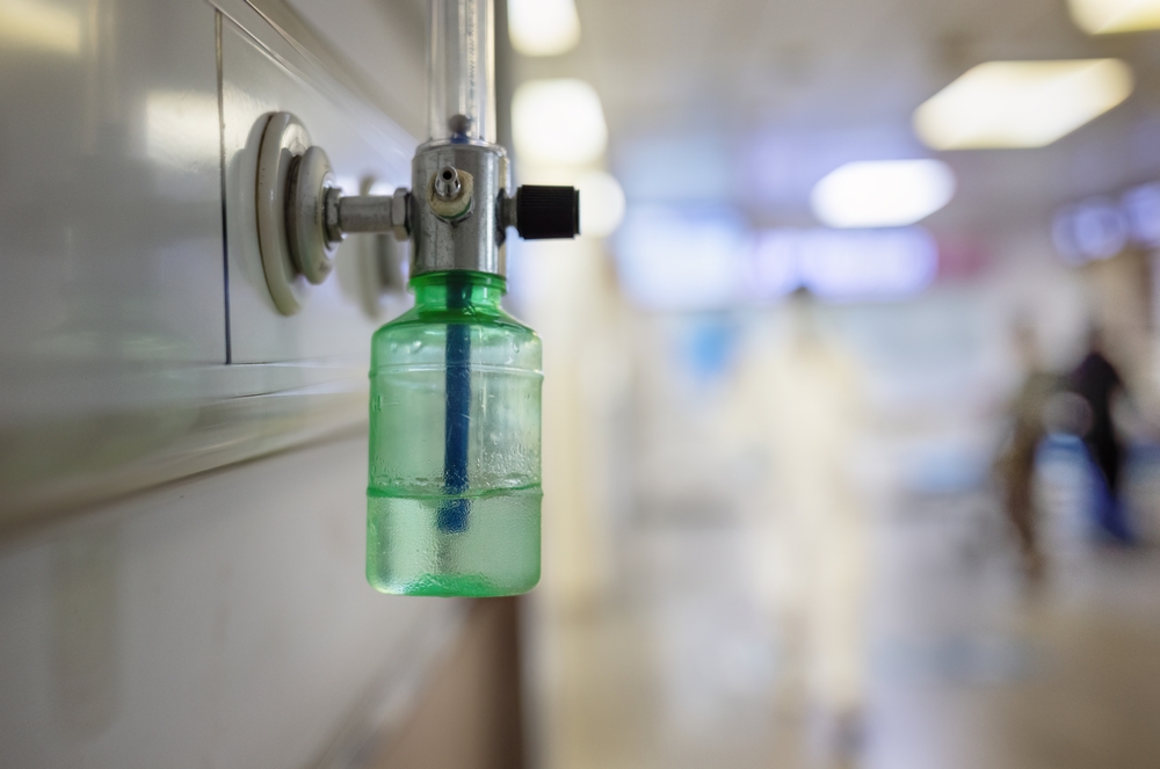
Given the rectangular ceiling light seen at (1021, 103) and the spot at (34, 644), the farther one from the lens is the rectangular ceiling light seen at (1021, 103).
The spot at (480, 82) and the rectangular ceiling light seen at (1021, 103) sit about 330.8 centimeters from each other.
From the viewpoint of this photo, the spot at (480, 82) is 66.3 centimeters away.
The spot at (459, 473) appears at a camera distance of 61.0 centimeters.
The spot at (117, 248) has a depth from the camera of 53.6 centimeters.
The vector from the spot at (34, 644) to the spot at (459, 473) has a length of 27.7 centimeters.
